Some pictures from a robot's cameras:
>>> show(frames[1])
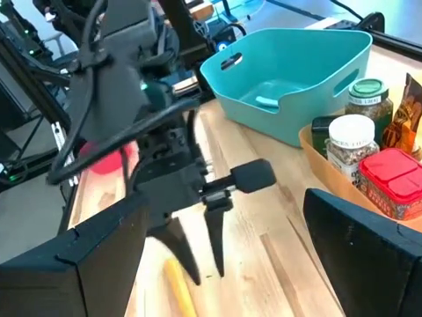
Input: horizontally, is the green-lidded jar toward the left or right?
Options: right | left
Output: right
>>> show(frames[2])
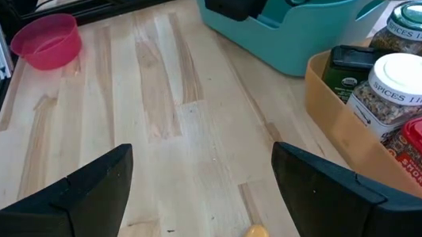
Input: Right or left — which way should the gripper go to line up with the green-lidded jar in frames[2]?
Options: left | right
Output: right
